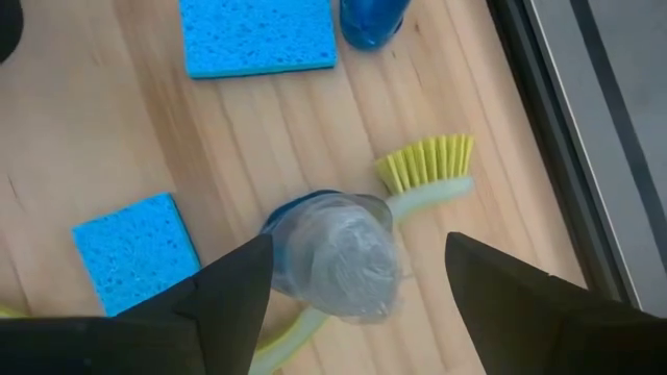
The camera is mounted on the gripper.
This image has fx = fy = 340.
Moving the blue bottle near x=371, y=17 toward the blue sponge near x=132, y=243: is that a move to the left or to the right in this view?

left

Should the gripper go down or up in the frame to narrow its gap to the blue bottle?

up

If the robot picked up the blue bottle, which way would it have to carry it in the image to reach the blue sponge, down or up?

down

